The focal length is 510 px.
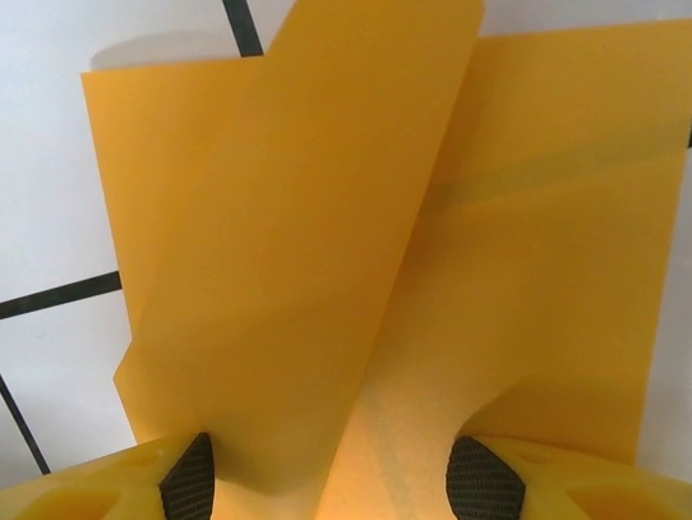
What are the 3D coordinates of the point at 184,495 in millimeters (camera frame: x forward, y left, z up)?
(77, 25, -37)

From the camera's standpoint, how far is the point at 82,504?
0.069 meters

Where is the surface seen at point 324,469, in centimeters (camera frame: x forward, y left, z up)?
(9.9, 0.4, -4.2)

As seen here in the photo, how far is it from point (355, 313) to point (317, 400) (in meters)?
0.020

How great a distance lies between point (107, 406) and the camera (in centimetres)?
11.7

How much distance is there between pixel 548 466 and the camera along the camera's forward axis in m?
0.073

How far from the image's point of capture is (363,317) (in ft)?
0.281

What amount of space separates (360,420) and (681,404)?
2.03 inches

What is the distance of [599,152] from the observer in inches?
2.71

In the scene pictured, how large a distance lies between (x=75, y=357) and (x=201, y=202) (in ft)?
0.186

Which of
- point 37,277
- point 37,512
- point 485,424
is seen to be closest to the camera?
point 37,512

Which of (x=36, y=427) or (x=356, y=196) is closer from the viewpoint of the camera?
(x=356, y=196)

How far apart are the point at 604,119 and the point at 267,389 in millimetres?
70

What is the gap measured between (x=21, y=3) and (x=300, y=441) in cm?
9.6

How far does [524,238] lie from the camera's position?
0.075 metres

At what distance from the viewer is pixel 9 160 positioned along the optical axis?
102mm

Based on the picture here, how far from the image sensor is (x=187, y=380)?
99 millimetres

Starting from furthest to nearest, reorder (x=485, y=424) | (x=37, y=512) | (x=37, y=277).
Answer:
(x=37, y=277)
(x=485, y=424)
(x=37, y=512)

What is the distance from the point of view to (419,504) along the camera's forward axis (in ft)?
0.316

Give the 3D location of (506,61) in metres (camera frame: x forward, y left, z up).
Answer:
(0.069, -0.021, 0.027)

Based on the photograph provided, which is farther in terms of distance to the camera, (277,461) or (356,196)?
(277,461)

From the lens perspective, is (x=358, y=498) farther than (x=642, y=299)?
Yes
